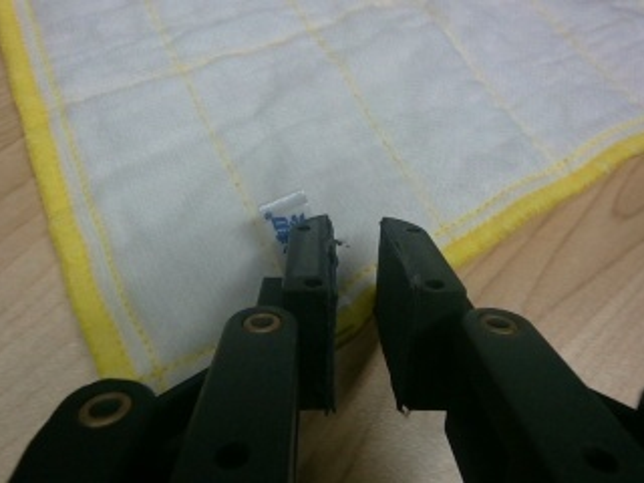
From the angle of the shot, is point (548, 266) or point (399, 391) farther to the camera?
point (548, 266)

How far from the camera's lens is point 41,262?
10.8 centimetres

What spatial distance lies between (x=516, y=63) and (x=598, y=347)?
103 mm

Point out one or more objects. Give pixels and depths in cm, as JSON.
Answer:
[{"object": "cloth", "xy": [341, 99], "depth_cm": 14.3}, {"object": "small white label", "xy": [284, 214], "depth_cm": 12.1}]

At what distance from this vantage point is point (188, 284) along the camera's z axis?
110 mm

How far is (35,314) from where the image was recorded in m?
0.10

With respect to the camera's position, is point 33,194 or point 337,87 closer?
point 33,194

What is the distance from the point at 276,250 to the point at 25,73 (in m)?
0.10

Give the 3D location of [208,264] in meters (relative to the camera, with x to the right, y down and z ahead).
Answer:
(-0.029, 0.006, 0.112)

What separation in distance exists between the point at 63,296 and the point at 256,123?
0.237ft

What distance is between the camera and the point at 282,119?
0.14m

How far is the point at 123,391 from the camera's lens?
6.0 centimetres

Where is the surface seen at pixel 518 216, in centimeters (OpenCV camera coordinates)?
(5.8, -0.7, 13.0)

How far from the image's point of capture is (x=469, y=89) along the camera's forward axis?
151mm

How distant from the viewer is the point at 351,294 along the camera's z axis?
0.10 meters

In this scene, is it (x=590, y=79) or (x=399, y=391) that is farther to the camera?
(x=590, y=79)

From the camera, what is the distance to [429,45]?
15.9 cm

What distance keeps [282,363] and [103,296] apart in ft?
0.22
